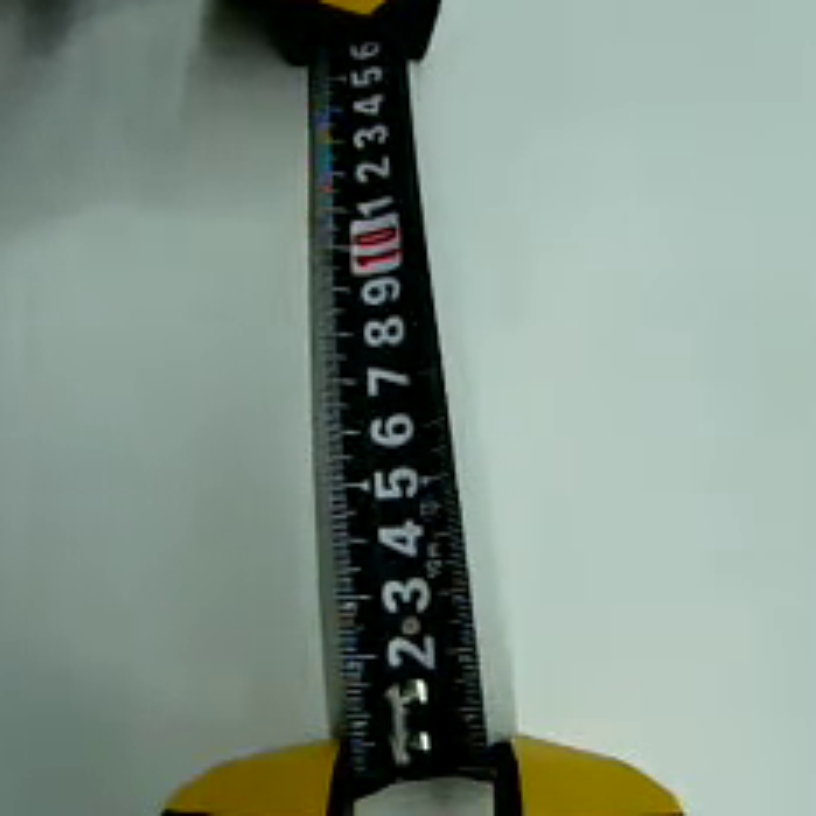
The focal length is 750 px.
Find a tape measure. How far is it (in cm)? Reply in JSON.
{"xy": [397, 579], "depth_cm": 11.8}
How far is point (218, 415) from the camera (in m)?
0.149
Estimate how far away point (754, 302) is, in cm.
15.9
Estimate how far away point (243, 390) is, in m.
0.150
